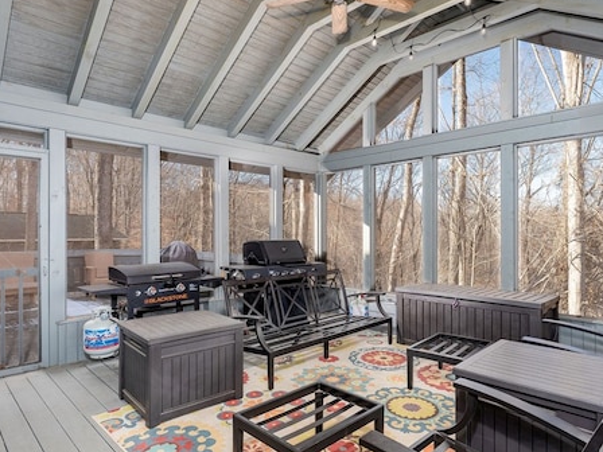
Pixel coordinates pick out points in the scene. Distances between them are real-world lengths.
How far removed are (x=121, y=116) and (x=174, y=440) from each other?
374 centimetres

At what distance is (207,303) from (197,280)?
0.99 meters

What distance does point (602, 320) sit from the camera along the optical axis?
3895 millimetres

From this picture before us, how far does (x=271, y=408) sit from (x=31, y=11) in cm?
408

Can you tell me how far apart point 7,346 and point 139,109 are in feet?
9.44

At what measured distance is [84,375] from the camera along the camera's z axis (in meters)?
4.05

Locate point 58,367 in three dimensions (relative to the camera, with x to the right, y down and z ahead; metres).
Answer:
(-2.50, 1.48, 4.32)

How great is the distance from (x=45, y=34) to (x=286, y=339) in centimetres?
378

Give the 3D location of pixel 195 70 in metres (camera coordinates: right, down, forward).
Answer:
(-1.27, -1.89, 5.01)

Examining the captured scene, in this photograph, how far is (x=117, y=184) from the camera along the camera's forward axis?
16.4ft

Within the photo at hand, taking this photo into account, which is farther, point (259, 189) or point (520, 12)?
point (259, 189)

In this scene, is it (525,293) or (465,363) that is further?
(525,293)

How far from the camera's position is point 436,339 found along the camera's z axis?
12.8 feet

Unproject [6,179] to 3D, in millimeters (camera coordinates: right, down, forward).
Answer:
(-2923, -457, 4236)

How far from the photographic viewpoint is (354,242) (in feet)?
21.3

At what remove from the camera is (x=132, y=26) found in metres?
4.29

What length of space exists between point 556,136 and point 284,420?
13.3 feet

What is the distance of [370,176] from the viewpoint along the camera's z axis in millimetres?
6177

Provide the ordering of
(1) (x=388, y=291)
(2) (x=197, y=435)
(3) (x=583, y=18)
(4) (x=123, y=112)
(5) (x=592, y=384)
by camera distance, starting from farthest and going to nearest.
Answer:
(1) (x=388, y=291) > (4) (x=123, y=112) > (3) (x=583, y=18) > (2) (x=197, y=435) > (5) (x=592, y=384)

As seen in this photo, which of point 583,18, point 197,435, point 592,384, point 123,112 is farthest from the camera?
point 123,112

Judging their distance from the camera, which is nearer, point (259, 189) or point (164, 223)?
point (164, 223)

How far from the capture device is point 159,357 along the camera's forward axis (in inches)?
114

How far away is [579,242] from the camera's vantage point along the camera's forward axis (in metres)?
4.12
